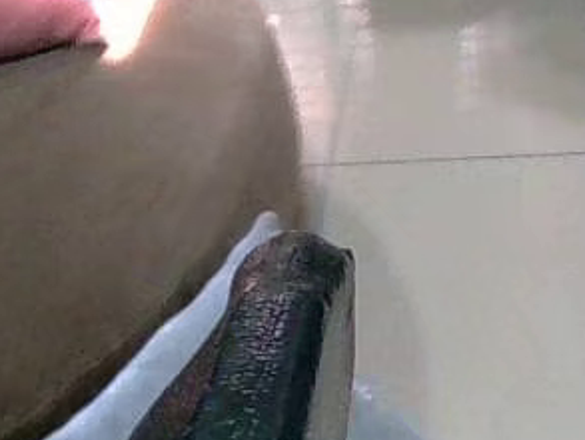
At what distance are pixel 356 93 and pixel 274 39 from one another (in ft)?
1.300

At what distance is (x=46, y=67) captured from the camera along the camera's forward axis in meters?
0.819

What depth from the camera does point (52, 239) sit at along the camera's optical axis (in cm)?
66.8

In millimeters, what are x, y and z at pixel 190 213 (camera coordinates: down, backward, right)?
(-5, -690, -81)

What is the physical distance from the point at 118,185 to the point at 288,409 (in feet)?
2.135

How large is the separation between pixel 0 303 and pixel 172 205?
0.477 ft

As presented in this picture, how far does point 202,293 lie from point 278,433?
0.607m

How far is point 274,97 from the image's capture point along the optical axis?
2.709ft

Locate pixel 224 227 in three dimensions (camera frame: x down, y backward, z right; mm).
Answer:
(6, -703, -54)

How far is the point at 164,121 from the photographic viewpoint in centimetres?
74.4

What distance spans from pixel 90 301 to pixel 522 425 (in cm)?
46.5

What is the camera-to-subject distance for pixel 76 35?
82.2 centimetres

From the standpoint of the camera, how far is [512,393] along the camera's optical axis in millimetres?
862

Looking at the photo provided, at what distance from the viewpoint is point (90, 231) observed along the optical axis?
0.671 meters

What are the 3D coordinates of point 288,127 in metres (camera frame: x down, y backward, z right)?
(-0.095, -0.852, -0.001)

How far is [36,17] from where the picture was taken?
2.646 ft

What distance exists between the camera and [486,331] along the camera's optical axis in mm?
920
